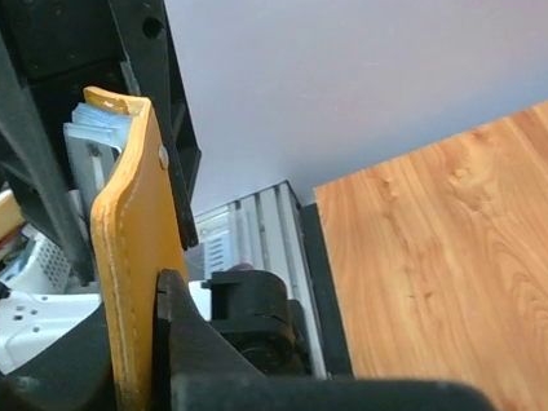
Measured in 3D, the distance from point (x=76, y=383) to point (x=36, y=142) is 12.9 centimeters.
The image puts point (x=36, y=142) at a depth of 17.9 centimeters.
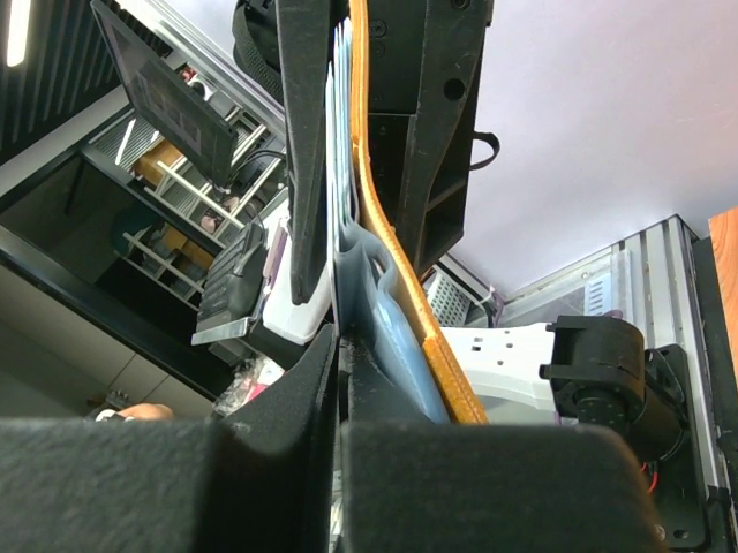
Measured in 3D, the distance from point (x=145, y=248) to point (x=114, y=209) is 47.2 centimeters.
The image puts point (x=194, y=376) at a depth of 401.5 centimeters.
